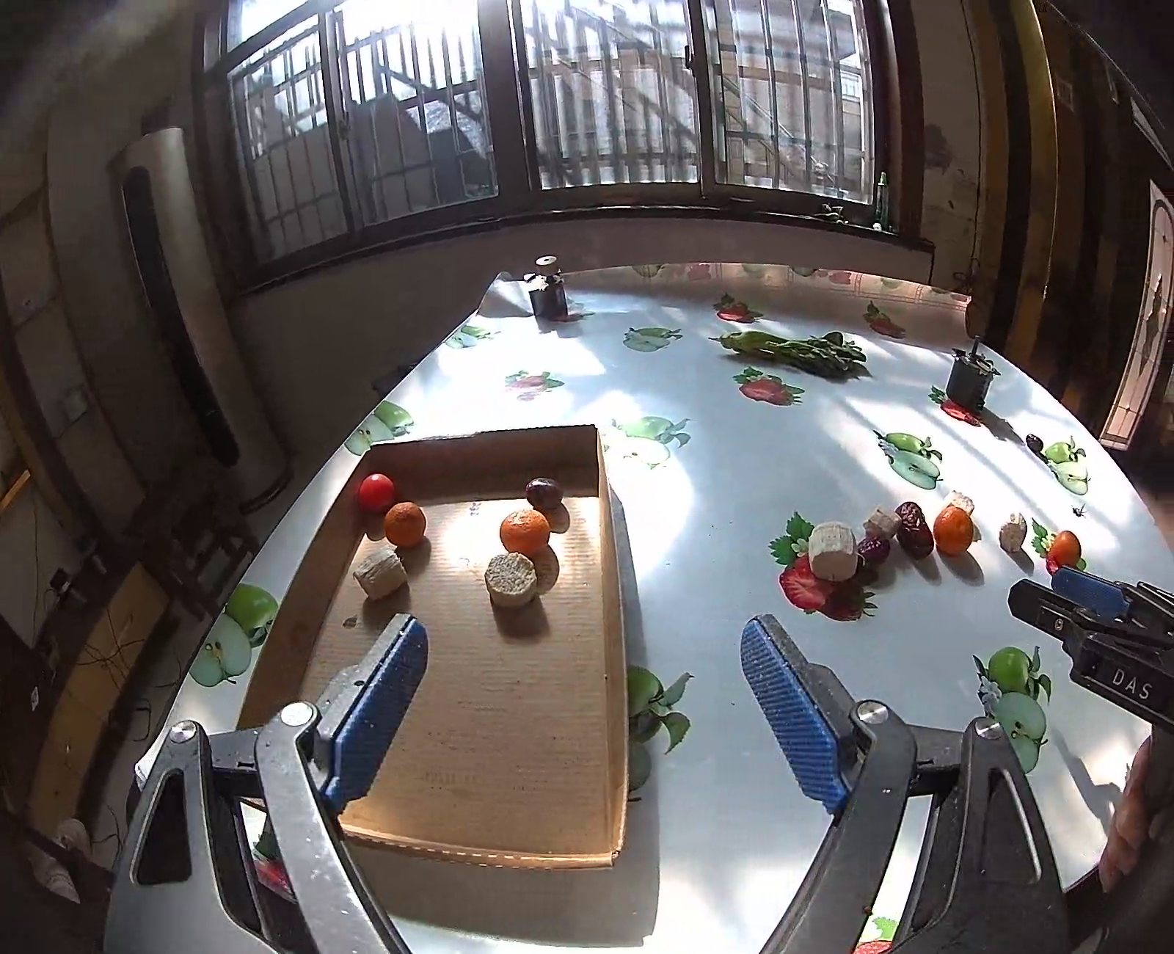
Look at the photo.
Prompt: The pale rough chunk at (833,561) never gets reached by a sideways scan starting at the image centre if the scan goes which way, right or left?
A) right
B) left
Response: B) left

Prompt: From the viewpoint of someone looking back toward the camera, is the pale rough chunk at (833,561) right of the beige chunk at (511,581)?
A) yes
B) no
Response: B) no

